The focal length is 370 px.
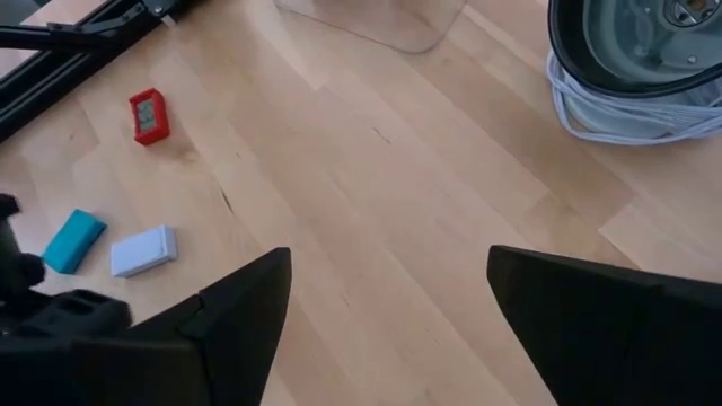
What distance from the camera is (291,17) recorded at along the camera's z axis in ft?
1.451

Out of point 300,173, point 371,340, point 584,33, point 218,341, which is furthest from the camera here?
point 300,173

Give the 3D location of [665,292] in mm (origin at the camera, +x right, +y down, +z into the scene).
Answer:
(52, 15, 62)

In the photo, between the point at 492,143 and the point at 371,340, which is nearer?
the point at 371,340

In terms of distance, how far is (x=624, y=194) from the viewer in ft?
0.991

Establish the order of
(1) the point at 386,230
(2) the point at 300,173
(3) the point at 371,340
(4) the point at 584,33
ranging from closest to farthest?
(4) the point at 584,33
(3) the point at 371,340
(1) the point at 386,230
(2) the point at 300,173

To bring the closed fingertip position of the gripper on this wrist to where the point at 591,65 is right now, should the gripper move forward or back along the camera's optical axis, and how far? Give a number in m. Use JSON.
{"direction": "forward", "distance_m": 0.121}

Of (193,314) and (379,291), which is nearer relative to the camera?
(193,314)

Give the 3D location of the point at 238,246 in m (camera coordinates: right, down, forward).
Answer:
(-0.120, 0.043, 0.359)

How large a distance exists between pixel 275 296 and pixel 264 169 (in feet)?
1.001

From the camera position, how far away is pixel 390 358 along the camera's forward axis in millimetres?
299

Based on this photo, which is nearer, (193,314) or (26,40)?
(193,314)

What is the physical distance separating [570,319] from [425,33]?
1.258ft

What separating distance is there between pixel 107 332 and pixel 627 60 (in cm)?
38.5

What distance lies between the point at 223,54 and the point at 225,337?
45.5 cm

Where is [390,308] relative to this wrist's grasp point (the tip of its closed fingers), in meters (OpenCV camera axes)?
(0.015, 0.071, 0.202)

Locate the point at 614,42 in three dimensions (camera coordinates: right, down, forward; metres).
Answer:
(0.192, -0.121, 0.274)

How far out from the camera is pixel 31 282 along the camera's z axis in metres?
0.216

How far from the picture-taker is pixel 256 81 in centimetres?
42.2

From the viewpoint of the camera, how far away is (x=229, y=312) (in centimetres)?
6.8

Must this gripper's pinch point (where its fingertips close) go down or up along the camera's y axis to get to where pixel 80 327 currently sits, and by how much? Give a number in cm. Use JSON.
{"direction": "down", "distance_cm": 4.4}

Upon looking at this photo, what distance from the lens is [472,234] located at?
0.318 m

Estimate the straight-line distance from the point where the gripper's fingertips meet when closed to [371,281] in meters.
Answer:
0.219

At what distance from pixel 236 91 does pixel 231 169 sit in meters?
0.099

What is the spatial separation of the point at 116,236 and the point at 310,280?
0.229 m

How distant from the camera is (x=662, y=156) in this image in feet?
1.002

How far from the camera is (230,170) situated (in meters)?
0.389
